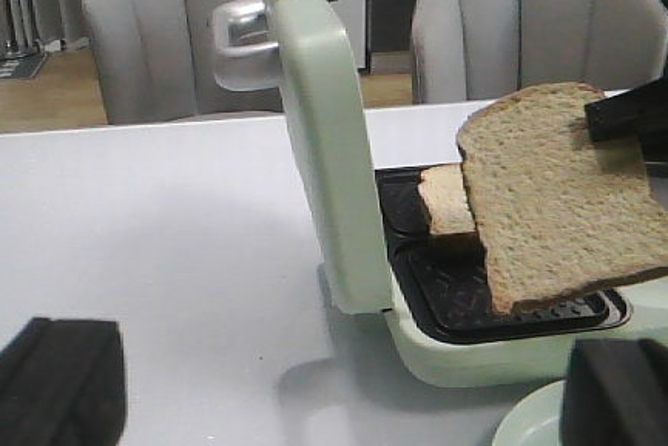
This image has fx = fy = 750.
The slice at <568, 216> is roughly 9 cm across.
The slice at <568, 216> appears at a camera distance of 41 cm.
